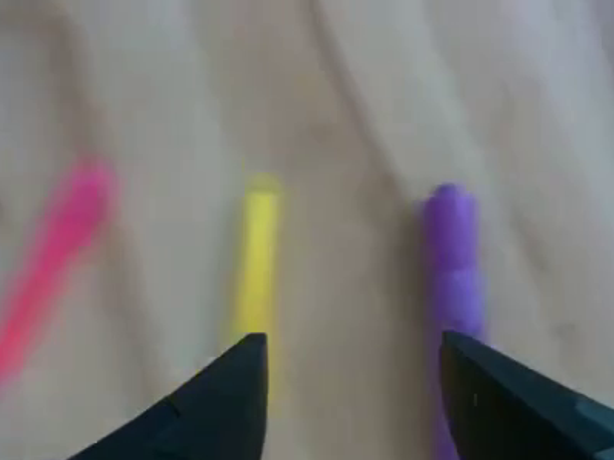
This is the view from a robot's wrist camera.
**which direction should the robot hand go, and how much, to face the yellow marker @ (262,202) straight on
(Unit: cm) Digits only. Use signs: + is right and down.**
[-2.9, -1.7]

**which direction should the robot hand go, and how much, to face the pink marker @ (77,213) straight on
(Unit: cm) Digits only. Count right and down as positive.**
[-9.8, -1.2]

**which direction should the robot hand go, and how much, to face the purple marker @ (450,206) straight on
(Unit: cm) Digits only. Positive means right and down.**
[3.4, -1.8]

